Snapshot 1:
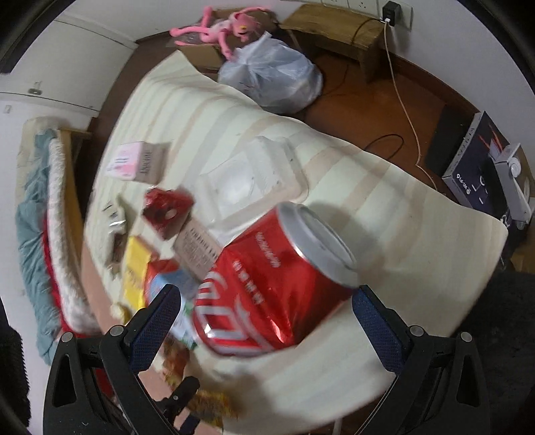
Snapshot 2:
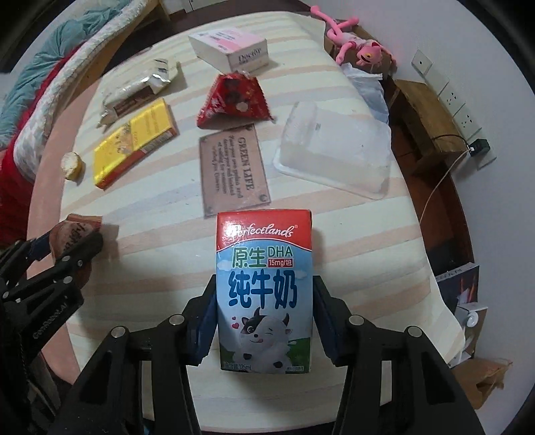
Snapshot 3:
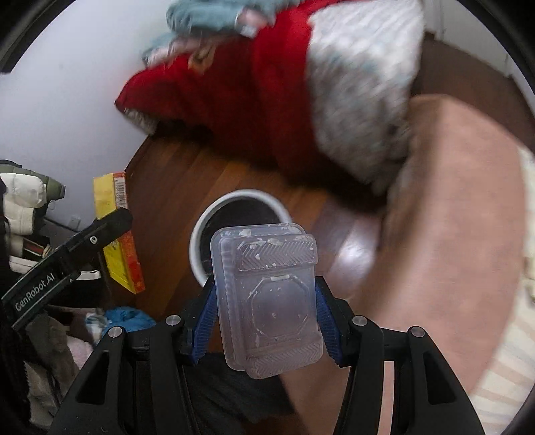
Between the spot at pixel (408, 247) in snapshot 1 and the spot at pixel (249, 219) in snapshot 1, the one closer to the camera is the spot at pixel (408, 247) in snapshot 1.
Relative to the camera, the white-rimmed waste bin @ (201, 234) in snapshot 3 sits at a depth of 49 cm.
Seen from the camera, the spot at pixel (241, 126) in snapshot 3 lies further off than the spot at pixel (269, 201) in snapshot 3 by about 17 cm.
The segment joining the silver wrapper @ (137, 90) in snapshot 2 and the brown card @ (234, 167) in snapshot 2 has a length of 16 cm.
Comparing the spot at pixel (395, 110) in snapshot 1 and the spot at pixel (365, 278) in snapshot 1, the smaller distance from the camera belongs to the spot at pixel (365, 278) in snapshot 1.
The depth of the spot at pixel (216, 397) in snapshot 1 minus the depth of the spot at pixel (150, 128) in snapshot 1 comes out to -7 cm.
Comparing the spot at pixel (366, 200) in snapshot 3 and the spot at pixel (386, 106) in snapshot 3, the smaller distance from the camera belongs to the spot at pixel (386, 106) in snapshot 3.
